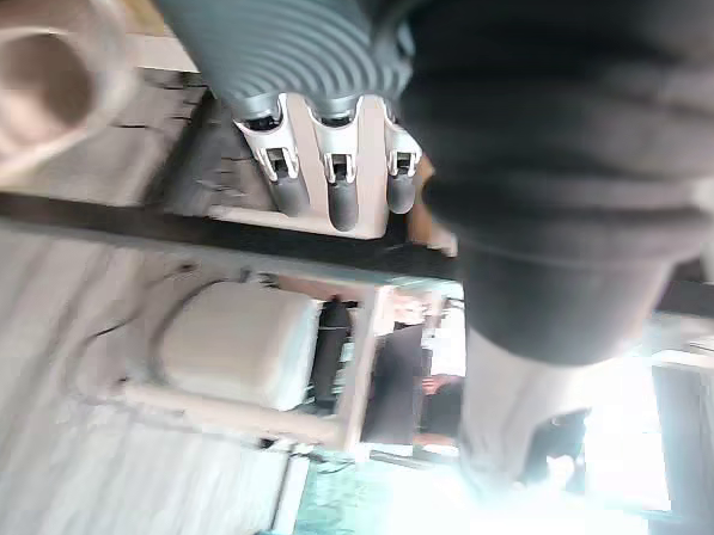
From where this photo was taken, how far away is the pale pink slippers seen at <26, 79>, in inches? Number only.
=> 9.7
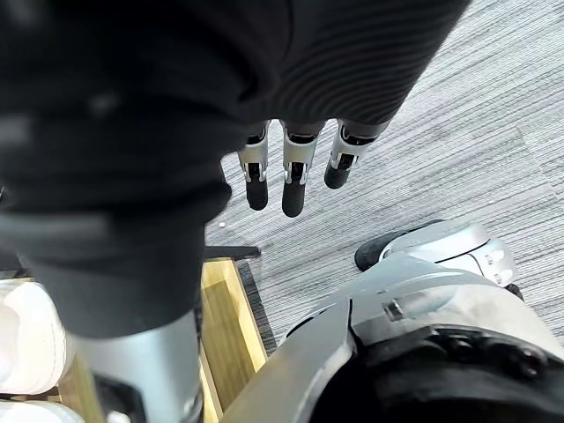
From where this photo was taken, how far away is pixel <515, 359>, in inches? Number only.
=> 2.8
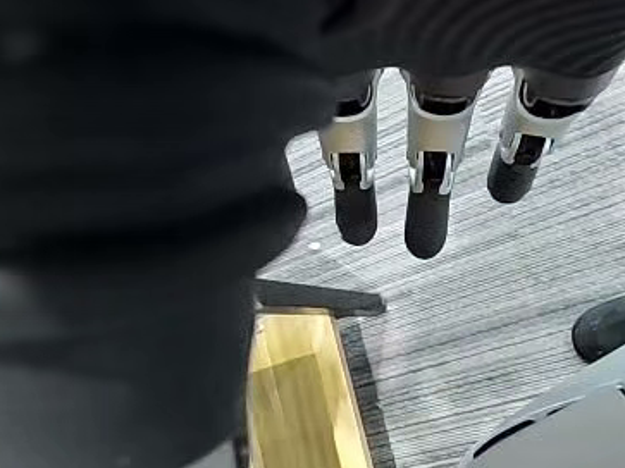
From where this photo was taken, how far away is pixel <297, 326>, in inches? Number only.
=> 21.2
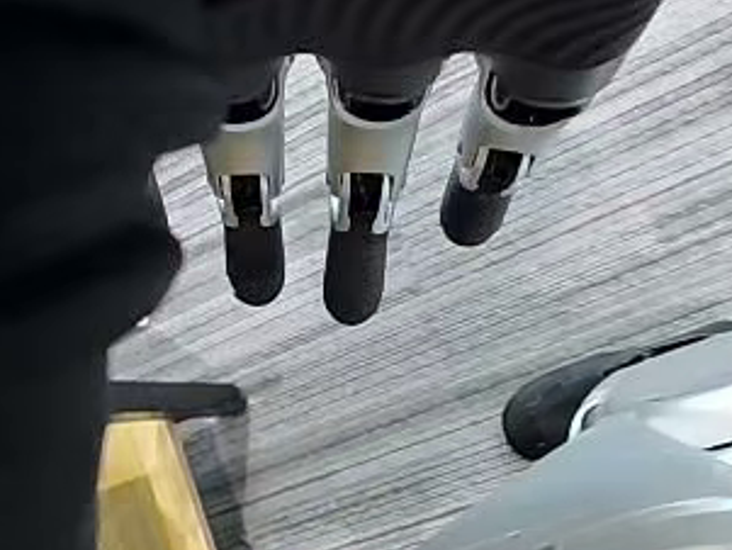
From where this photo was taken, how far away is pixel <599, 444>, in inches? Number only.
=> 7.8
